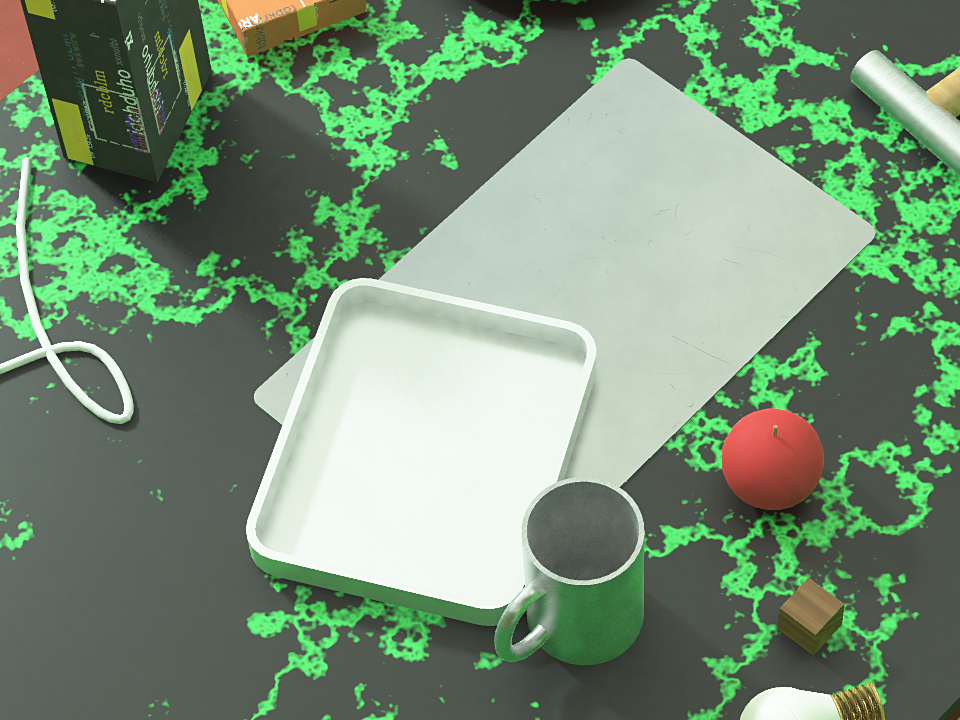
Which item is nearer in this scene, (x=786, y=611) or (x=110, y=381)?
(x=786, y=611)

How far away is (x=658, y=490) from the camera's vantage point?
1826 millimetres

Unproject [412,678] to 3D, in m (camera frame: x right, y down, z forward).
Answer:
(-0.040, 0.188, 1.766)

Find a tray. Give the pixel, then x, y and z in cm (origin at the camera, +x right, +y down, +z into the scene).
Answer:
[420, 449], at (-3.7, 5.5, 184.3)

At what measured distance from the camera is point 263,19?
1.99 m

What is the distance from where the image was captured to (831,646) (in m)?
1.76

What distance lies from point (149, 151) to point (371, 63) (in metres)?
0.17

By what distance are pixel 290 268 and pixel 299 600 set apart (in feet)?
0.79

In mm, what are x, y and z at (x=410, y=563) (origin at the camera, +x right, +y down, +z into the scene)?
(-42, 122, 1802)

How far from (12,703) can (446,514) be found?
0.28 metres

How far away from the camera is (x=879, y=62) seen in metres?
1.96

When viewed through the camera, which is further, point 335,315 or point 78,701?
point 335,315

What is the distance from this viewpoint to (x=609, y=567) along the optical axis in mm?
1795

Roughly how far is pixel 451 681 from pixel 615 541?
0.416 ft

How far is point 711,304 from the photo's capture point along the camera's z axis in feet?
6.21

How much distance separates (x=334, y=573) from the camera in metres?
1.78

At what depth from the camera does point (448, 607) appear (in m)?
1.77
